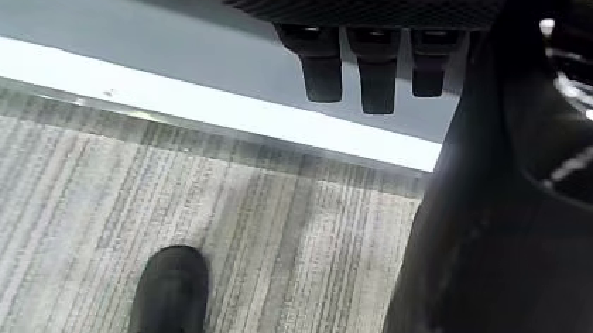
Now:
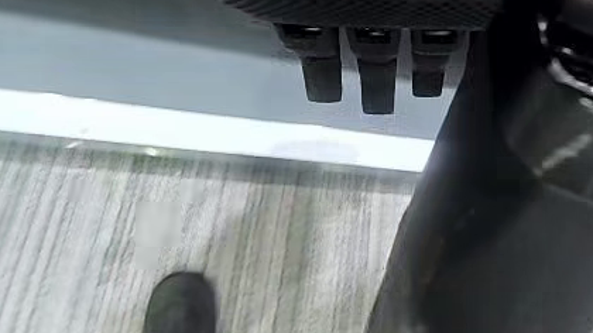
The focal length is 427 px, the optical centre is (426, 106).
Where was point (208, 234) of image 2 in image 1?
[208, 212]
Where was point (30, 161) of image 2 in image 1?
[44, 122]
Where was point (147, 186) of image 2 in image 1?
[155, 158]
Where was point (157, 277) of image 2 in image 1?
[154, 248]
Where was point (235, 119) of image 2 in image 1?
[252, 101]
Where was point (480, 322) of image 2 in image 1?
on the gripper
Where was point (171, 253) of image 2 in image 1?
[171, 226]
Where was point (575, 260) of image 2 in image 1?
on the gripper
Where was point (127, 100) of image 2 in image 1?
[152, 71]
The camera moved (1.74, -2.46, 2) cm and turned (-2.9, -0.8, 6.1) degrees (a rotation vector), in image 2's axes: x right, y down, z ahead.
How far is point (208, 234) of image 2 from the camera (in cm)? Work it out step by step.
Same point in image 1: (208, 212)
Lens distortion: small
With the camera's turn undone = (208, 212) rotated by (2.9, 0.8, -6.1) degrees = (229, 210)
Parallax in y = 210 - 234 = -24 px
Pixels from centre = 210 - 106 = 104 px
Depth = (focal length * move down - pixels from centre * move ahead) / parallax = (427 * (-2.46) - 104 * 2) / (-24) = (-1050.42 - 208) / (-24) = -1258.42 / (-24) = 52.4 cm
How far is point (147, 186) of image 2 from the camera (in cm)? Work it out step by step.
Same point in image 1: (155, 158)
Lens distortion: small
With the camera's turn undone = (155, 158) rotated by (2.9, 0.8, -6.1) degrees = (171, 164)
Parallax in x = 171 - 147 = 24 px
Pixels from centre = 171 - 426 = -255 px
Depth = (focal length * move right - pixels from centre * move ahead) / parallax = (427 * 1.74 - (-255) * 2) / 24 = (742.98 - (-510)) / 24 = 1252.98 / 24 = 52.2 cm
